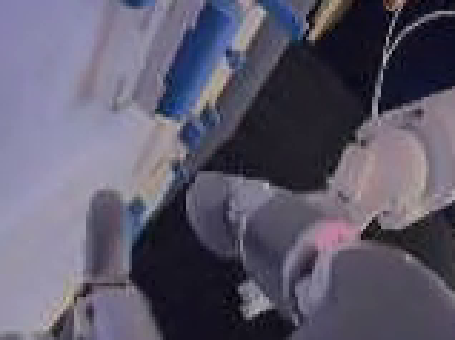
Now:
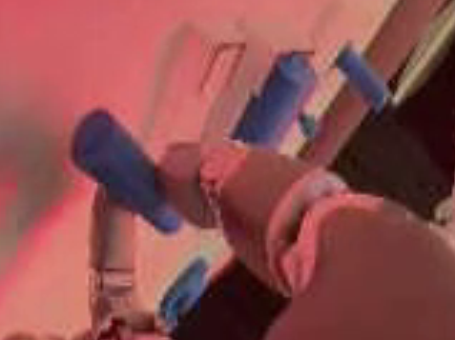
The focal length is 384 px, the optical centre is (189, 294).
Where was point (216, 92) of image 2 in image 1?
[156, 28]
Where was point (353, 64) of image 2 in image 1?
[272, 0]
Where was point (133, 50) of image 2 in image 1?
out of view
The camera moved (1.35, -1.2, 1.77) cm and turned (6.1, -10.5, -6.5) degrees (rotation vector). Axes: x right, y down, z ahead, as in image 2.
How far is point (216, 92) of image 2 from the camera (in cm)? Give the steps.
In image 1: (156, 28)
Lens distortion: too large to triangulate
Depth by eye: about 13.8 cm
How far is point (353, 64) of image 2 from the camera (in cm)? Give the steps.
In image 1: (272, 0)
Lens distortion: too large to triangulate
Depth by eye: about 22.6 cm
